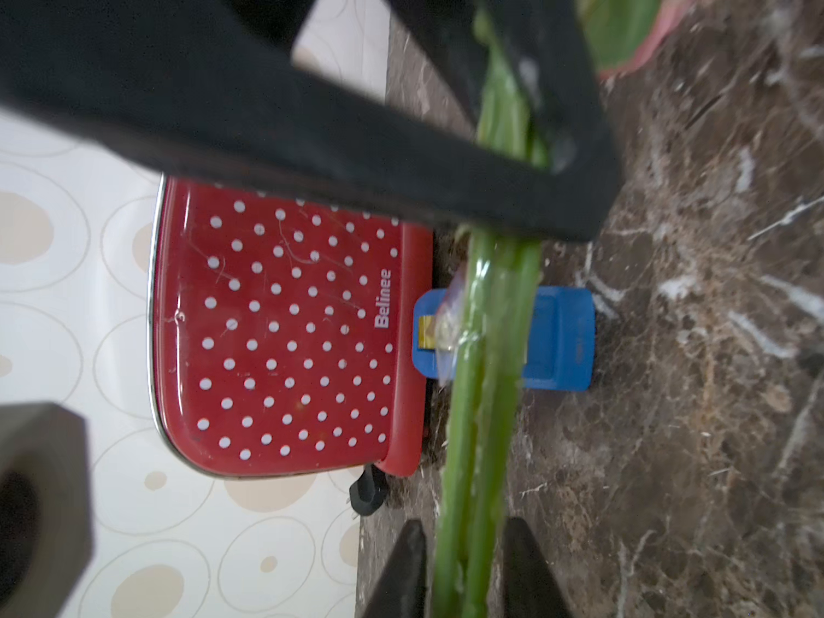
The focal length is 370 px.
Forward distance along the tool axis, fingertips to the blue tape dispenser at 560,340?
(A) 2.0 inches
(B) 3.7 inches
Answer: B
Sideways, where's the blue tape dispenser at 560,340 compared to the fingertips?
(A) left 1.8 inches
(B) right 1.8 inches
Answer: B
